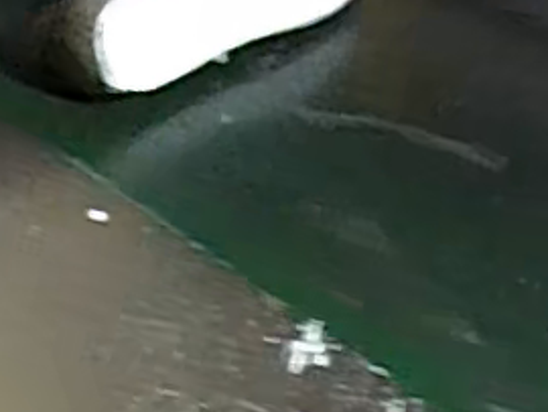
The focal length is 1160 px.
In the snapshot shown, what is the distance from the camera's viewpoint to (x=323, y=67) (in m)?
0.756

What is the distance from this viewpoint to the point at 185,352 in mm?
492

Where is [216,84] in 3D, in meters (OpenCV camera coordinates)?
(-0.034, -0.072, 0.682)

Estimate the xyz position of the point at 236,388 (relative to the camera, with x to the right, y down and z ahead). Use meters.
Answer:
(-0.016, 0.076, 0.482)

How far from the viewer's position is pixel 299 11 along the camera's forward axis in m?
0.701

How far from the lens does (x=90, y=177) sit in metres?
0.570

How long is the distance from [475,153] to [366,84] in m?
0.261

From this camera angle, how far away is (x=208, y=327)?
1.657 ft

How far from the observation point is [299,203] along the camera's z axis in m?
0.642

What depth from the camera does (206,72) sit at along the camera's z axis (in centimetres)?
67.2

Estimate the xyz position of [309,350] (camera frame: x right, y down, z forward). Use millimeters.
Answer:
(15, 61, 489)

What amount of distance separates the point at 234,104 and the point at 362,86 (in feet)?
0.692

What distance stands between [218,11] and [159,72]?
5.2 centimetres

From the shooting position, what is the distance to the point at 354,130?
0.634 m

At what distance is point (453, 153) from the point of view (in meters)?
0.631
